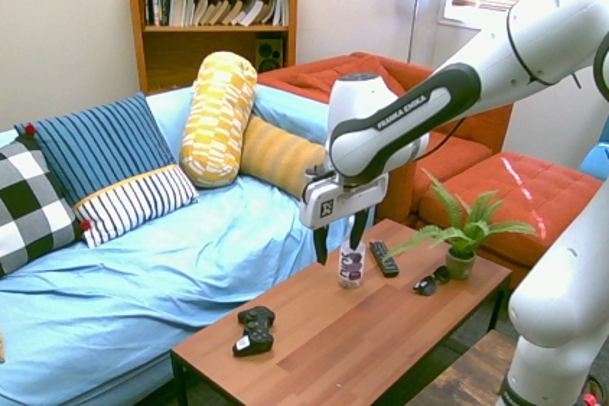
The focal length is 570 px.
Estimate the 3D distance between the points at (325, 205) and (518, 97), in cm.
37.2
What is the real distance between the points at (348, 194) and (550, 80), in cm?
40.7
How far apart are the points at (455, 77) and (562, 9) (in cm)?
13.4
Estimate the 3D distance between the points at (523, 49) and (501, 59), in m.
0.03
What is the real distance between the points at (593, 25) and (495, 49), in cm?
10.9
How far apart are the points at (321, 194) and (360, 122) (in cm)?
18.4
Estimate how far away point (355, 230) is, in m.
1.14
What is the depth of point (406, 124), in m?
0.78
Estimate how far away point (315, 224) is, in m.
1.02
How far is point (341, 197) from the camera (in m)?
1.03
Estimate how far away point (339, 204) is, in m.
1.04
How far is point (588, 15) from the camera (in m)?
0.63
